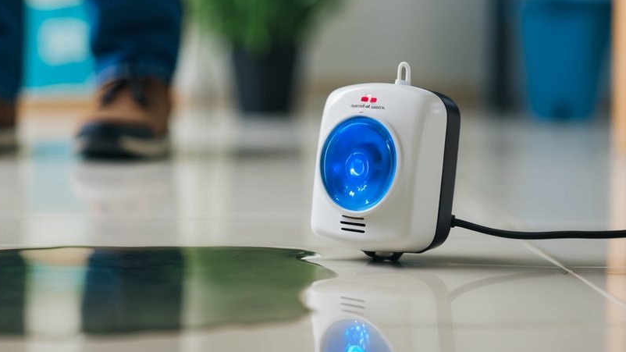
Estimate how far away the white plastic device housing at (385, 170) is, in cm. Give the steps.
Edge pixels: (386, 83), (386, 257)
Physical size ≈ 12.4 cm
Apparent size = 257 − 83 = 174 px
Focal length ≈ 990 px
Depth = focal length × physical size / apparent size = 990 × 12.4 / 174 = 70.6 cm
